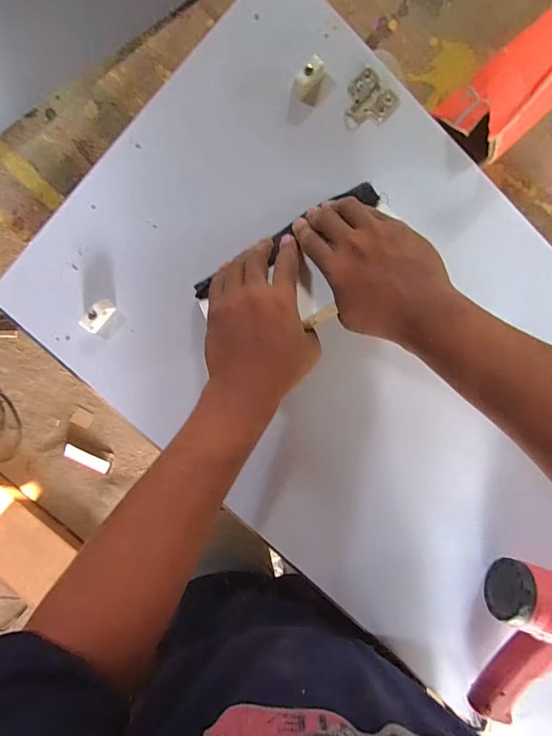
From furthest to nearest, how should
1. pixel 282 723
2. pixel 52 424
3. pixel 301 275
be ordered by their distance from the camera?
pixel 52 424, pixel 301 275, pixel 282 723

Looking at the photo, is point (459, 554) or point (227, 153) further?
point (459, 554)

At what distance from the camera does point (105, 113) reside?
0.46 m

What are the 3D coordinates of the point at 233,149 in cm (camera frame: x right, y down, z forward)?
(-4.6, -23.4, 44.9)

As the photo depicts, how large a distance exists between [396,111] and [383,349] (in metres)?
0.25

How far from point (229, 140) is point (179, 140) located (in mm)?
51

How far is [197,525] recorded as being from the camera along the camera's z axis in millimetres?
318

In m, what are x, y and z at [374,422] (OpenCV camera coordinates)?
(0.116, 0.064, 0.492)

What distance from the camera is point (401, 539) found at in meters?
0.51

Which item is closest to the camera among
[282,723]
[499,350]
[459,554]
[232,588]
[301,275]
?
[282,723]

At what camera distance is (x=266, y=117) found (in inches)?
17.41

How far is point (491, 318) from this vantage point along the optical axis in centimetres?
32.2

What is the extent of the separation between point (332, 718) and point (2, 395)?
146.7cm

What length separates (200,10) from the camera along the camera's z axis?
17.49 inches

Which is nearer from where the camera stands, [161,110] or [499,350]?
[499,350]

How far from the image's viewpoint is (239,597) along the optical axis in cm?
53.6

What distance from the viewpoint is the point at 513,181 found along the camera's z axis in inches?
18.82

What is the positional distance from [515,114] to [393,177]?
0.12 m

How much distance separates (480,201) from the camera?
0.45m

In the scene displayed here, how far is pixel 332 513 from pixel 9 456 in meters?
1.30

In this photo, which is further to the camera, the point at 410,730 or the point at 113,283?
the point at 113,283

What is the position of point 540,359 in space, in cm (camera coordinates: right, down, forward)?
(18.4, -0.6, 29.1)

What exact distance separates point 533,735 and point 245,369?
62.5 cm
